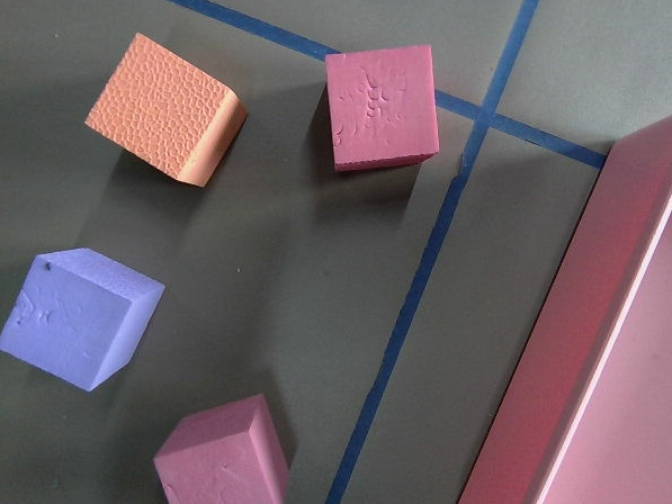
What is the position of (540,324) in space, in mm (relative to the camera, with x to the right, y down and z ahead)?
(139, 49, 351)

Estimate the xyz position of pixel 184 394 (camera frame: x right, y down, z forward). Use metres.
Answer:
(-0.105, 0.099, 0.364)

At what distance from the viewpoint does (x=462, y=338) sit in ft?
1.183

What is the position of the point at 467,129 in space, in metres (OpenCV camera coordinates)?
(0.089, -0.083, 0.351)

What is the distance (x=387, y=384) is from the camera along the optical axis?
363 mm

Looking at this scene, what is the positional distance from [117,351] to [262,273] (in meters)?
0.102

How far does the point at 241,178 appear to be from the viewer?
0.353 m

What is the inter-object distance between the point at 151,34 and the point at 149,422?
0.264 m

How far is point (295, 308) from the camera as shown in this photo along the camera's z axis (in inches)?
14.15

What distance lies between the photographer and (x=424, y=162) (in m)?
0.352

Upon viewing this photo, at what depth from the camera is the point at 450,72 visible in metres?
0.348

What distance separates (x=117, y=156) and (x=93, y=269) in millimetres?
81

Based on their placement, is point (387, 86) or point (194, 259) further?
point (194, 259)

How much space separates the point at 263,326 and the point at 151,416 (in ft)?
0.330

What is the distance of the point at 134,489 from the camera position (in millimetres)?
369

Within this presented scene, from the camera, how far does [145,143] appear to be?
29.2 cm

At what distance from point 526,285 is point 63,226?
31.9cm

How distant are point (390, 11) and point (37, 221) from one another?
276 millimetres

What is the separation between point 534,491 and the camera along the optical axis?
27.2 cm

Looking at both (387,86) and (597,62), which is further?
(597,62)
